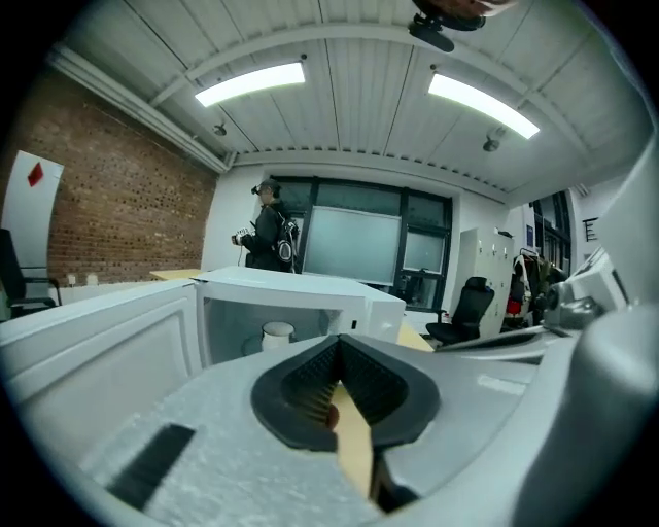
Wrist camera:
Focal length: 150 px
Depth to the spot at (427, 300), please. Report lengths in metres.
Approx. 2.62 m.
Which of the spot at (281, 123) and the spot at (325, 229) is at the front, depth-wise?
The spot at (281, 123).
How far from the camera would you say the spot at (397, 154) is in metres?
Approx. 2.13 m.
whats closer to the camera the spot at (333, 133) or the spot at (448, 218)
The spot at (333, 133).
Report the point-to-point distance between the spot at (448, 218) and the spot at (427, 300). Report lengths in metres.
Approx. 1.62 m.
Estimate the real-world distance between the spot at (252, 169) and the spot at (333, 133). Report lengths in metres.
Approx. 1.68 m.
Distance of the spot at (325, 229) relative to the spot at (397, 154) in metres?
Approx. 1.74 m.
